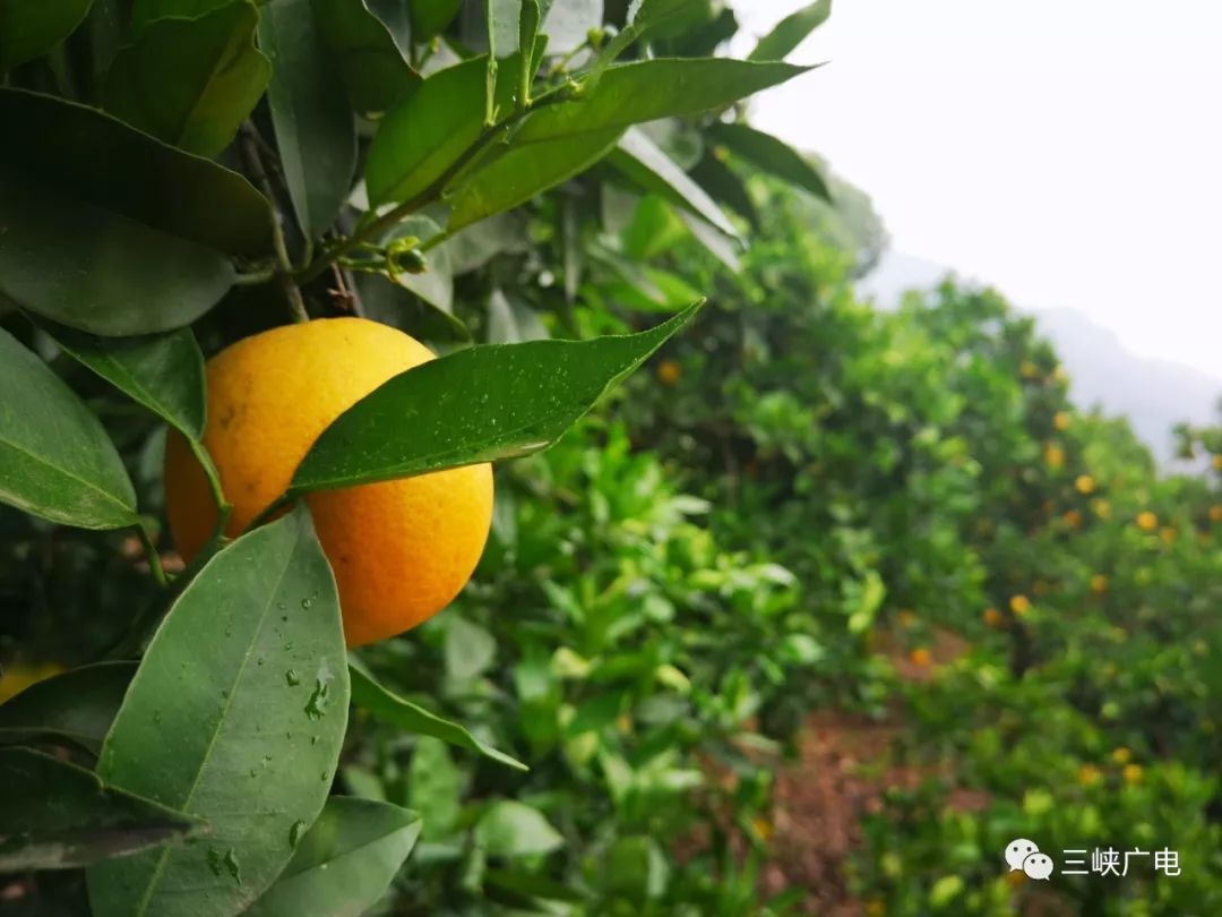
**Question:** distance from camera to the twig at <423, 196> in centimeters? Digits only.
**Answer:** 30.8

**Question:** I'd like to know the width of the ripe orange at <351, 523>. (in centimeters) Digits only.
**Answer:** 7.7

**Question:** The twig at <423, 196> — how wide is it in reality in centimeters? Digits only.
**Answer:** 0.3

